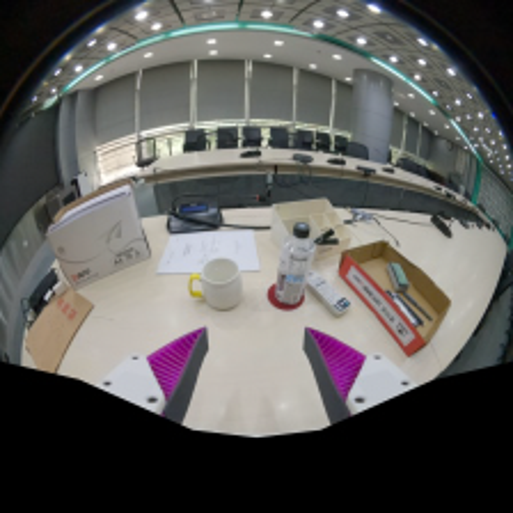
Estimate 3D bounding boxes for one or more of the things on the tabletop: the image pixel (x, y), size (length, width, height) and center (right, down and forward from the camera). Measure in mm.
white mug: [221, 278], [114, 90, 84], [-92, 67, 436] mm

